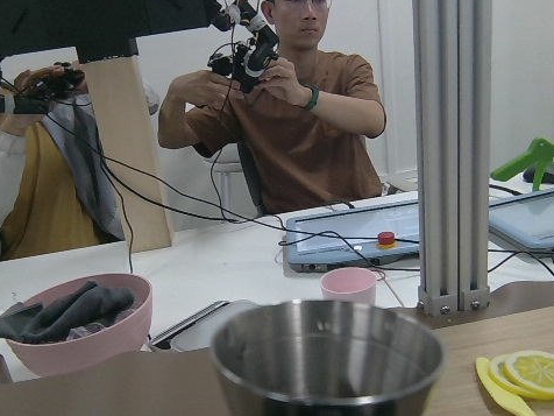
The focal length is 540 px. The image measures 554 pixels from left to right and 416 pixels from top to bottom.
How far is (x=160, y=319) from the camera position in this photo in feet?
2.766

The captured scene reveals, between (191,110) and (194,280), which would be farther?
(191,110)

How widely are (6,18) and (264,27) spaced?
1.599 ft

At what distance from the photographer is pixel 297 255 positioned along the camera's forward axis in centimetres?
95.8

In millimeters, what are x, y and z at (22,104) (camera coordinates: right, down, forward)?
(-503, -205, 1078)

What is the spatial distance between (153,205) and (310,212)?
340 mm

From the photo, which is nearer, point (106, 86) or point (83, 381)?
point (83, 381)

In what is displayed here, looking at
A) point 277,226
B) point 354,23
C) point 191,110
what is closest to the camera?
point 277,226

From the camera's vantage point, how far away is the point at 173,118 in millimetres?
1382

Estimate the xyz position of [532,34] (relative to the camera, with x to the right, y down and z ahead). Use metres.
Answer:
(1.153, -0.782, 2.489)

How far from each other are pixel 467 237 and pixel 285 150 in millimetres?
1076

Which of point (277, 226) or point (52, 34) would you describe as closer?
point (52, 34)

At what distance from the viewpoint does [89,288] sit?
2.420 ft

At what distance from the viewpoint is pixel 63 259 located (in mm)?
1160

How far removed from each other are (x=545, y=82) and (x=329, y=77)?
1521 millimetres

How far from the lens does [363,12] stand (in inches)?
95.10

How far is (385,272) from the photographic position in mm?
902

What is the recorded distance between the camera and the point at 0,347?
0.818 meters

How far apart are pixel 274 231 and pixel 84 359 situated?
23.01 inches

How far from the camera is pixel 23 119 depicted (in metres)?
1.113

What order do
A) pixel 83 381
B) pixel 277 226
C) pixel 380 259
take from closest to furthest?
pixel 83 381, pixel 380 259, pixel 277 226

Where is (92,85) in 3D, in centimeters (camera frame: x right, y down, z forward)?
(-35.4, -23.4, 104.8)

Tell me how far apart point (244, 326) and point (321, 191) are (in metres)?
1.381
